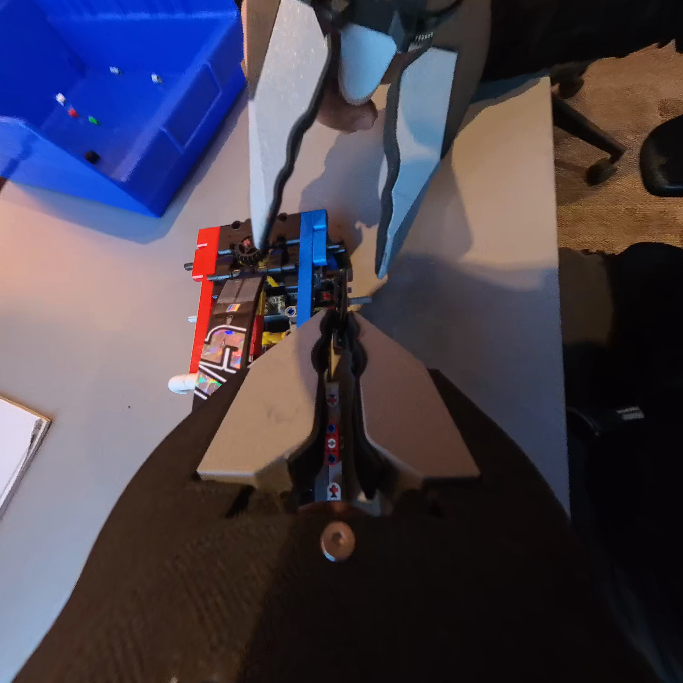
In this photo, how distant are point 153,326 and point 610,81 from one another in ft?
5.345

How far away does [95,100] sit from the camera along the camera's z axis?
35.6 cm

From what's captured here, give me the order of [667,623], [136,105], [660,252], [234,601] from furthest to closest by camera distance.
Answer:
[136,105] > [660,252] > [667,623] > [234,601]

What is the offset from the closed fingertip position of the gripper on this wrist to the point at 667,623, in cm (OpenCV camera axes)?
(20.9, 19.6, 3.1)

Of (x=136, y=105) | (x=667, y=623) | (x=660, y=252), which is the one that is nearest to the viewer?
(x=667, y=623)

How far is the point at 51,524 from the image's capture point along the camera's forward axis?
20.1 centimetres

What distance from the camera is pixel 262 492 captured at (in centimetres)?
6.2

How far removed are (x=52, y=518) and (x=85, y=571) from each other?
236 millimetres

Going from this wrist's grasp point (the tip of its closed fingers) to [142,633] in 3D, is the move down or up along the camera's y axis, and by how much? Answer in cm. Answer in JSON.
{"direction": "down", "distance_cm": 5.6}

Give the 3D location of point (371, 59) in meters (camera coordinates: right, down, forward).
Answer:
(0.014, -0.137, 0.139)

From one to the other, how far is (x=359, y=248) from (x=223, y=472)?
0.622 ft

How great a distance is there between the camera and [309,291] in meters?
0.161

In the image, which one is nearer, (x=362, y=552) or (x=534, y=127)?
(x=362, y=552)

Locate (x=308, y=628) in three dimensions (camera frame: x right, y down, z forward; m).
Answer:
(-0.005, 0.041, 0.041)

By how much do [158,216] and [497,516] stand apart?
0.332 m

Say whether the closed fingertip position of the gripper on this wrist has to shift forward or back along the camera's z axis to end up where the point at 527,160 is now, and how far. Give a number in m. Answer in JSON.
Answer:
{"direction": "forward", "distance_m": 0.061}

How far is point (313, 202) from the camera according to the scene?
9.57 inches

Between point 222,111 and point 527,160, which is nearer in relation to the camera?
point 527,160

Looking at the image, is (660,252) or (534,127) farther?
(660,252)

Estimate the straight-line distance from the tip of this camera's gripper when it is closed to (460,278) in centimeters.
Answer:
9.8

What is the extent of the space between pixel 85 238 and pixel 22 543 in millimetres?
261

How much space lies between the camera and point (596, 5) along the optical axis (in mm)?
193

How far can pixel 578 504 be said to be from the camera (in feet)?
0.762

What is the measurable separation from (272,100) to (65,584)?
0.310 meters

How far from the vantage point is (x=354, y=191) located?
9.35 inches

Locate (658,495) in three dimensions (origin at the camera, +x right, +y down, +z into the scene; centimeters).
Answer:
(19.2, 9.3, 17.4)

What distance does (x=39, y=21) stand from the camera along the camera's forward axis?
33.5cm
